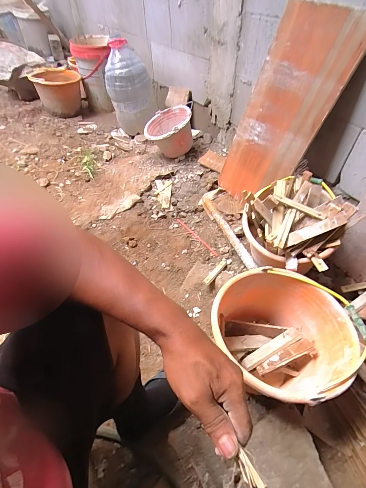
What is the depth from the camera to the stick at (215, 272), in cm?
86.9
